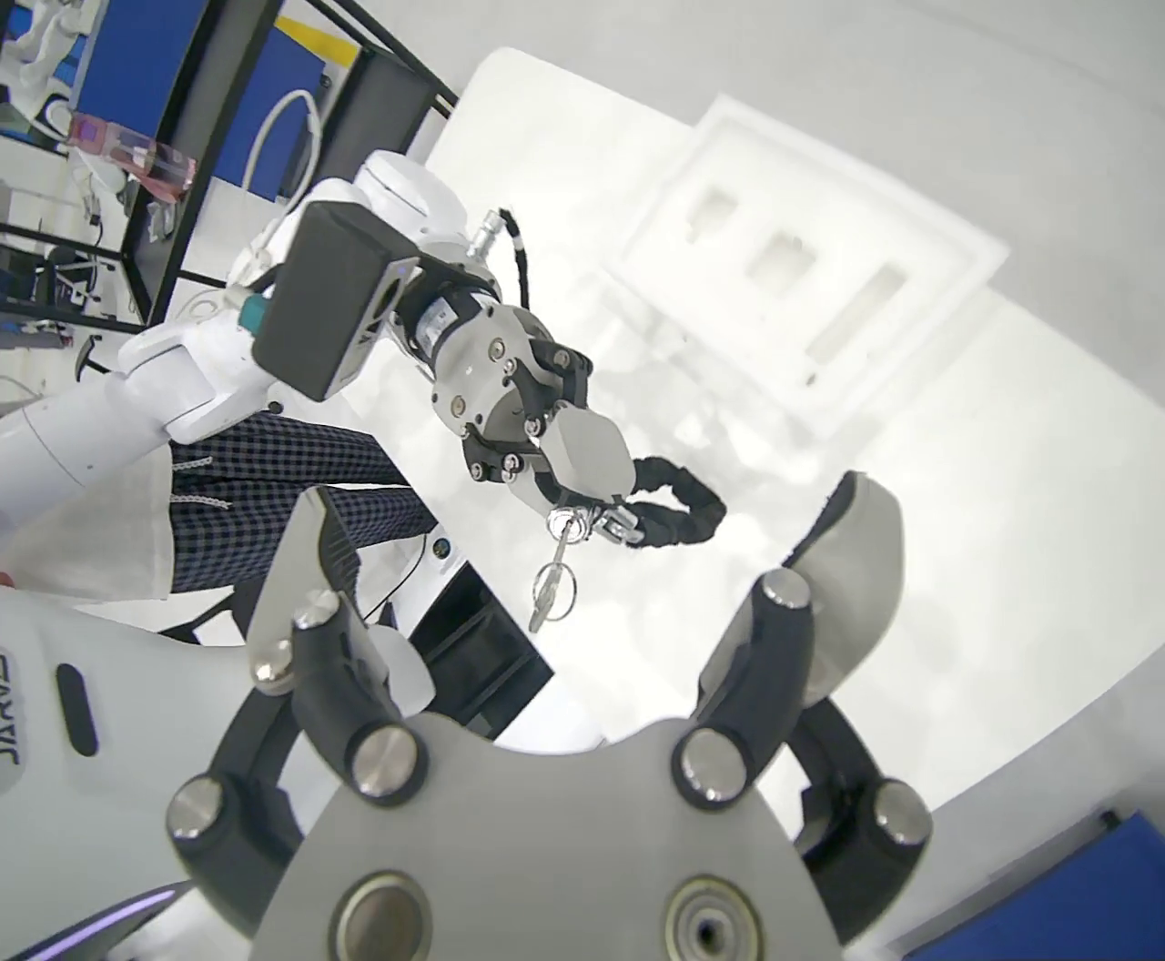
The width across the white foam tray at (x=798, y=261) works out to 20 centimeters.
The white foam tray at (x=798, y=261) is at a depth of 40 centimeters.
